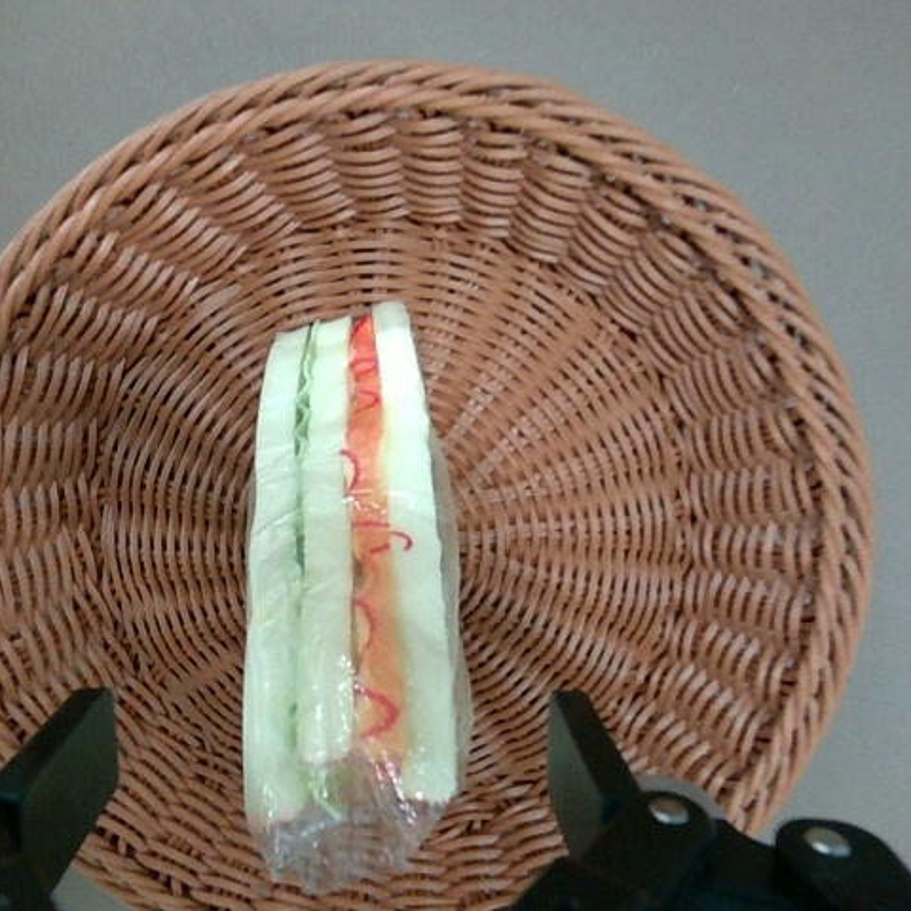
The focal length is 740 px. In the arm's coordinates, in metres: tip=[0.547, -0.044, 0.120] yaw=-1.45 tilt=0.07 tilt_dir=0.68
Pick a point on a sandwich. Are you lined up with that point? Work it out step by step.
Sandwich: pixel (352, 608)
Spot straight below the gripper: (337, 701)
Gap right in the picture ≈ 0.002 m
Gap up in the picture ≈ 0.018 m
Picture right, in the arm's axes = (cos(yaw), sin(yaw)) = (cos(-1.45), sin(-1.45)) = (0.121, -0.993)
Picture up, in the arm's axes = (-sin(yaw), cos(yaw)) = (0.993, 0.121)
Move = gap right × picture right + gap up × picture up = 0.002 × (0.121, -0.993) + 0.018 × (0.993, 0.121) = (0.018, 0.000) m
Target = tip + move = (0.547, -0.044) + (0.018, 0.000) = (0.565, -0.044) m
Distance to move = √(0.018² + 0.000²) = 0.018 m
Lined up (within 0.02 m)? 0.018 < 0.02, so yes
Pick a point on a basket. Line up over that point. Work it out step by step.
Basket: pixel (634, 477)
Spot straight below the gripper: (337, 701)
Gap right in the picture ≈ 0.094 m
Gap up in the picture ≈ 0.037 m
Picture right, in the arm's axes = (cos(yaw), sin(yaw)) = (cos(-1.45), sin(-1.45)) = (0.121, -0.993)
Picture up, in the arm's axes = (-sin(yaw), cos(yaw)) = (0.993, 0.121)
Move = gap right × picture right + gap up × picture up = 0.094 × (0.121, -0.993) + 0.037 × (0.993, 0.121) = (0.048, -0.089) m
Target = tip + move = (0.547, -0.044) + (0.048, -0.089) = (0.595, -0.133) m
Distance to move = √(0.048² + (-0.089)²) = 0.101 m
Lined up before the move (within 0.02 m)? 0.101 ≥ 0.02, so no
